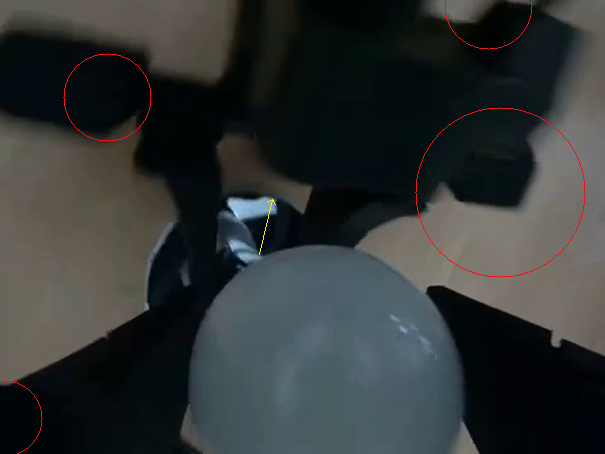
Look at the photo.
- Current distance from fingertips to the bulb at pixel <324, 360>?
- 3.1 cm
